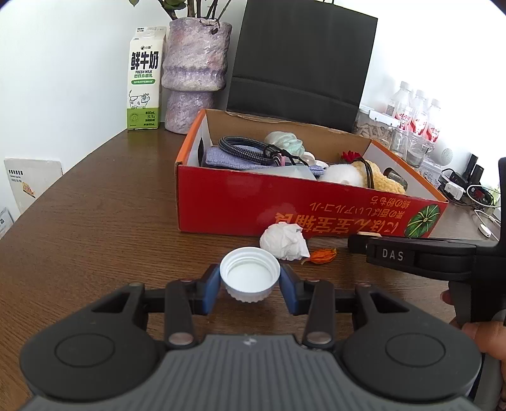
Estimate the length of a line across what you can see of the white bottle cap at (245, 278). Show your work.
Actual size ~ 3.8 cm
Edges: (233, 298), (263, 249)
Size in pixels = sqrt((263 - 233)**2 + (298 - 249)**2) = 57 px
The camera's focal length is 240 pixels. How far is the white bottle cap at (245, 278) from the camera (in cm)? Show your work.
Distance = focal length * actual size / size in pixels = 240 * 3.8 / 57 = 16.0 cm
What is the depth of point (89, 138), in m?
0.555
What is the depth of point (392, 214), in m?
0.226
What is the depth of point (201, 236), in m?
0.219
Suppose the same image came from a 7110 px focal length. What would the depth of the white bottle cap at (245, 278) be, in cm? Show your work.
Distance = focal length * actual size / size in pixels = 7110 * 3.8 / 57 = 474.0 cm
